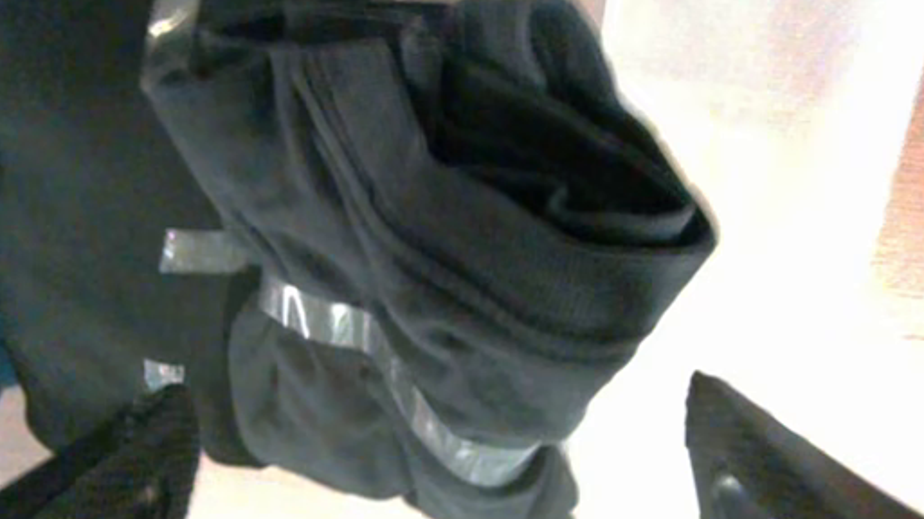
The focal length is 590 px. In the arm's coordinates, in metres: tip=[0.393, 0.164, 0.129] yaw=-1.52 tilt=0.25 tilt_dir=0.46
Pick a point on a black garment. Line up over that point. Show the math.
Black garment: pixel (90, 186)
Spot straight below the gripper: (427, 354)
Gap right in the picture: about -0.103 m
Gap up in the picture: about 0.023 m
Picture right, in the arm's axes = (cos(yaw), sin(yaw)) = (cos(-1.52), sin(-1.52)) = (0.051, -0.999)
Picture up, in the arm's axes = (-sin(yaw), cos(yaw)) = (0.999, 0.051)
Move = gap right * picture right + gap up * picture up = -0.103 * (0.051, -0.999) + 0.023 * (0.999, 0.051) = (0.018, 0.104) m
New position = tip + move = (0.393, 0.164) + (0.018, 0.104) = (0.411, 0.268) m
Length of the move = sqrt(0.018^2 + 0.104^2) = 0.106 m
Lined up to begin with (within 0.02 m)? 0.106 >= 0.02, so no
